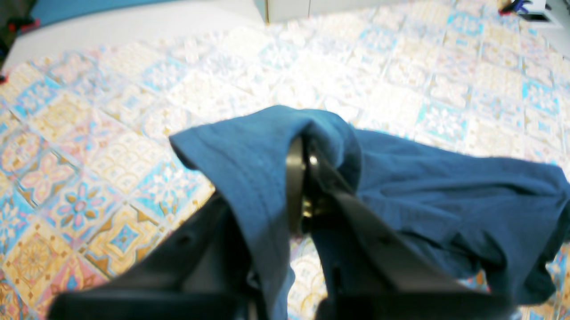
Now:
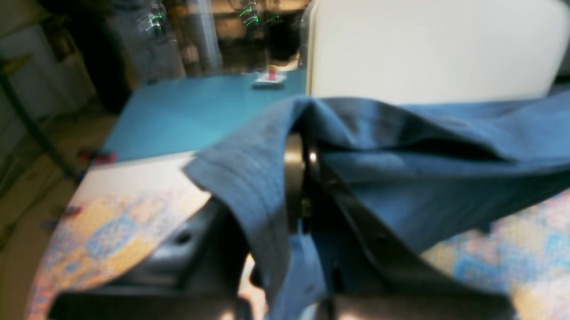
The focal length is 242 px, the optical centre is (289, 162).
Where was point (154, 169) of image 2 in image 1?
[77, 30]
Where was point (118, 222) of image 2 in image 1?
[37, 84]
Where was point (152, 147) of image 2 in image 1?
[72, 8]
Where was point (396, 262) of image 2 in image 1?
on the gripper
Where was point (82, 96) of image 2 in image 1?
out of view
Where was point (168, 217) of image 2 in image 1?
[97, 76]
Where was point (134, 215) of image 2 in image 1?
[57, 77]
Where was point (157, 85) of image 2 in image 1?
out of view
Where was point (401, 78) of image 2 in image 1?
out of view
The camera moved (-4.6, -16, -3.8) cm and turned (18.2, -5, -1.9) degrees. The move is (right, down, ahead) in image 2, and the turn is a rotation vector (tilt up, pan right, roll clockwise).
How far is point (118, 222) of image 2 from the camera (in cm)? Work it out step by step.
In image 1: (37, 84)
Lens distortion: small
Corrected for the turn = (37, 84) rotated by (-18.2, 5, 1.9) degrees = (89, 159)
Disparity in y = 159 − 222 = -63 px
Pixels from centre = 159 − 162 = -3 px
Depth = (focal length × move down − pixels from centre × move ahead) / disparity = (242 × (-16) − (-3) × (-3.8)) / (-63) = (-3872 − 11.4) / (-63) = -3883.4 / (-63) = 61.6 cm
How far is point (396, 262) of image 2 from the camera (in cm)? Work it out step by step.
In image 1: it moves with the camera, so can't triangulate
Depth by eye ≈ 5.7 cm
